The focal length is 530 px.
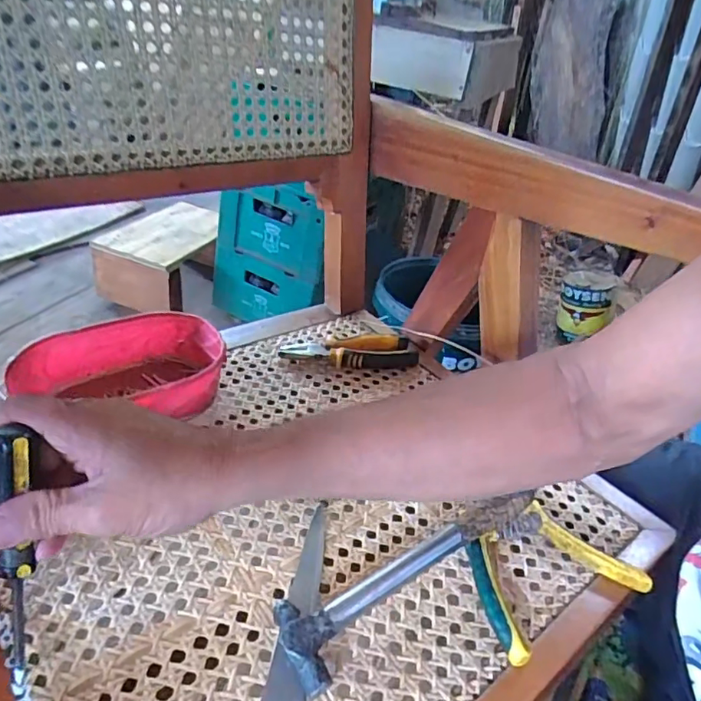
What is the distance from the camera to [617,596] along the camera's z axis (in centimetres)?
41.0

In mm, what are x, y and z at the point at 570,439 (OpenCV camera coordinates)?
(138, 56, 330)

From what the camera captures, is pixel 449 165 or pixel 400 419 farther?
pixel 449 165

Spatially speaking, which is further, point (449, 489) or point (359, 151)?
point (359, 151)

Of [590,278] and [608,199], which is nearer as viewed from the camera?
[608,199]

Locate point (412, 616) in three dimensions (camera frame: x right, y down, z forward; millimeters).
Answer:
(45, 193, 382)

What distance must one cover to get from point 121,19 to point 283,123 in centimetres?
17.4

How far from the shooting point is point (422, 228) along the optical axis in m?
1.381

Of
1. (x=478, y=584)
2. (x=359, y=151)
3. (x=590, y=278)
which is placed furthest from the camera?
(x=590, y=278)

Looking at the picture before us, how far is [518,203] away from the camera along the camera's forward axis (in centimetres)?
50.5

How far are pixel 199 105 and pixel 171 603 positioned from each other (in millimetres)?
431

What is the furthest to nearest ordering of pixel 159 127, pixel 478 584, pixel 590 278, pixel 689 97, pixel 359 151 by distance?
1. pixel 689 97
2. pixel 590 278
3. pixel 359 151
4. pixel 159 127
5. pixel 478 584

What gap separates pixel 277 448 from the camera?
299mm

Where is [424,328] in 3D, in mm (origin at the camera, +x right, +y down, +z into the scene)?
(91, -27, 649)

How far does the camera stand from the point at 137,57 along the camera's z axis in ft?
1.488

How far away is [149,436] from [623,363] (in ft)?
0.879

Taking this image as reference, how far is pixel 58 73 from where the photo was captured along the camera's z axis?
422 mm

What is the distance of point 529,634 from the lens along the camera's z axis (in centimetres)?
38.2

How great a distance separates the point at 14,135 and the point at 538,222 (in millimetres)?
459

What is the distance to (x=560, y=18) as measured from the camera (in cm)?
206.2

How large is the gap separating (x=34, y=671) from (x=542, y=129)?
2515 mm

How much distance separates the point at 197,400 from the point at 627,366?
366 millimetres

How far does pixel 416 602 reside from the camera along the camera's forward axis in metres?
0.392
